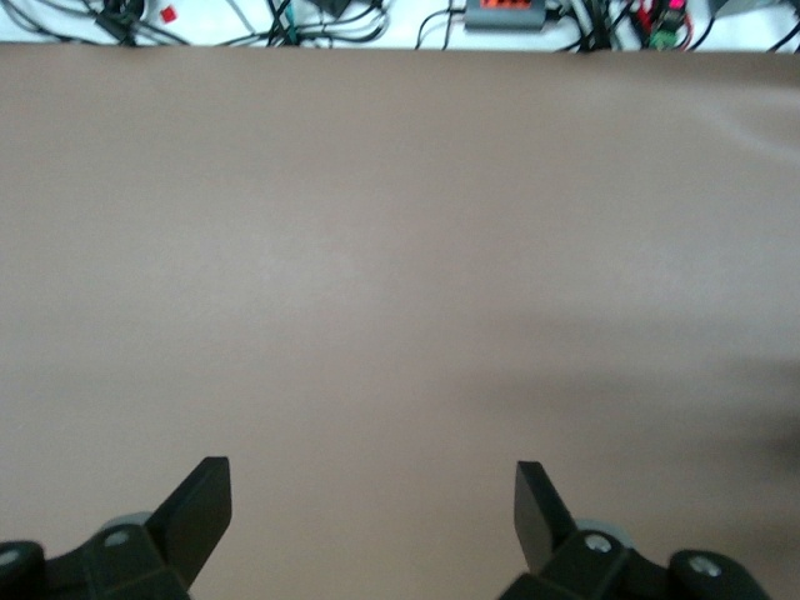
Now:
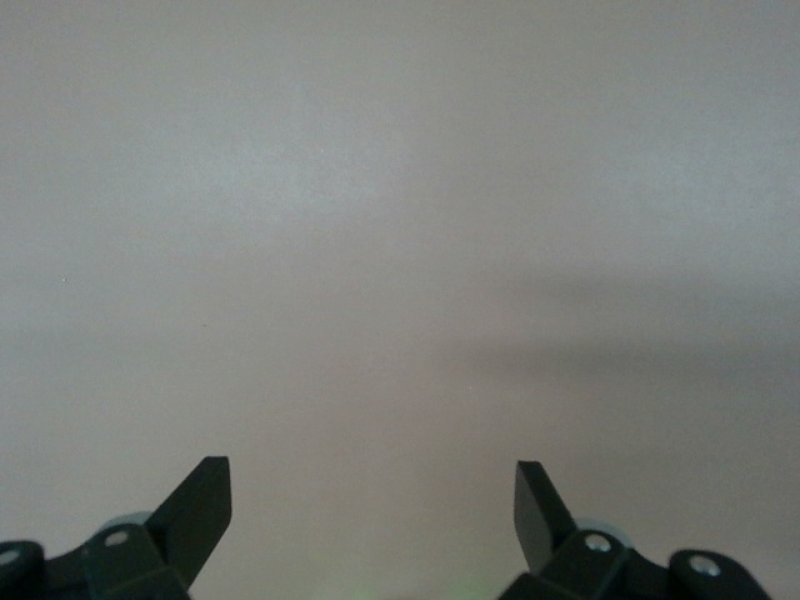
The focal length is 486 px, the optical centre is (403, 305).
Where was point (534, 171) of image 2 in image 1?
[497, 322]
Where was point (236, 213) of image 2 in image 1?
[203, 361]
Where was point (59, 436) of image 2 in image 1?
out of view
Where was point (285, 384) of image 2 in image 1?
[247, 537]
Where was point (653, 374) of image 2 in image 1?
[626, 524]
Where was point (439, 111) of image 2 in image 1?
[403, 266]
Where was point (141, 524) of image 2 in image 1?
on the gripper
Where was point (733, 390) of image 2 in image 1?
[710, 541]
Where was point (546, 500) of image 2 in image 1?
on the gripper
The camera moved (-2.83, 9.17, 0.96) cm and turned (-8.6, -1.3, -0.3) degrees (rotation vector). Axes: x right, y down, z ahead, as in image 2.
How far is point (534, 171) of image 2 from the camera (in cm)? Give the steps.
Same point in image 1: (497, 322)
Lens distortion: small
With the camera's turn undone = (497, 322) rotated by (8.6, 1.3, 0.3) degrees = (509, 249)
Parallax in y = 249 - 171 = 78 px
Pixels from centre = 249 - 305 = -56 px
Depth = (focal length · move down - pixels from centre · move ahead) / parallax = (486 · 9.17 - (-56) · 0.96) / 78 = (4456.62 - (-53.76)) / 78 = 4510.38 / 78 = 57.8 cm
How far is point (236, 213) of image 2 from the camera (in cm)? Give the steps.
Same point in image 1: (203, 361)
Lens distortion: small
With the camera's turn undone = (203, 361) rotated by (8.6, 1.3, 0.3) degrees = (217, 287)
Parallax in y = 287 - 213 = 74 px
Pixels from centre = 287 - 305 = -18 px
Depth = (focal length · move down - pixels from centre · move ahead) / parallax = (486 · 9.17 - (-18) · 0.96) / 74 = (4456.62 - (-17.28)) / 74 = 4473.9 / 74 = 60.5 cm
